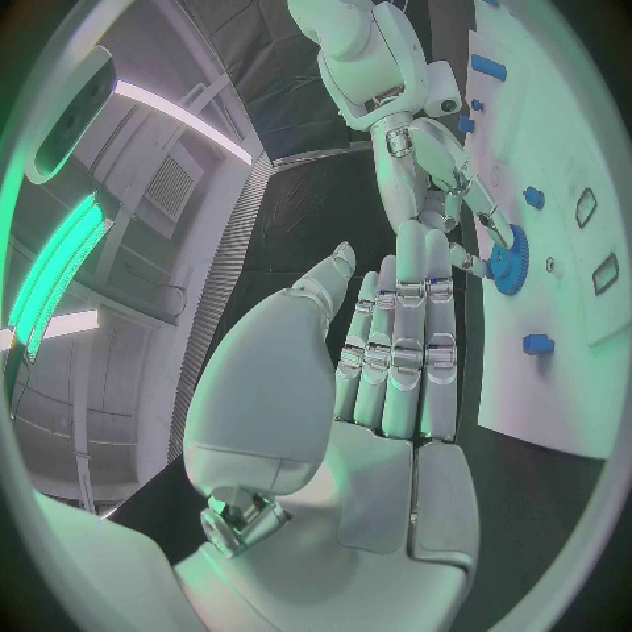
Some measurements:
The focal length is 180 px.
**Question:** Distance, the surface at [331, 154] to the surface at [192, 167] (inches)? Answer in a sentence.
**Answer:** The actual distance between the surface at [331, 154] and the surface at [192, 167] is close to 71.7 in.

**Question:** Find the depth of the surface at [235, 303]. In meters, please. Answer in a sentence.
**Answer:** The estimated depth of the surface at [235, 303] from the camera is 1.104 m.

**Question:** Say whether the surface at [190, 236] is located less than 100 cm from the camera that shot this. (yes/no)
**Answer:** No

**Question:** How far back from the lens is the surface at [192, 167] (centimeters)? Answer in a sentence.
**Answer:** Measured from the camera, the surface at [192, 167] is 158.5 cm away.

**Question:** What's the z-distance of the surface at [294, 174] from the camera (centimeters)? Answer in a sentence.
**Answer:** Looking through the camera, the surface at [294, 174] is about 116.8 cm away.

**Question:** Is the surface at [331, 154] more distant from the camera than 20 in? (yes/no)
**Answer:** Yes

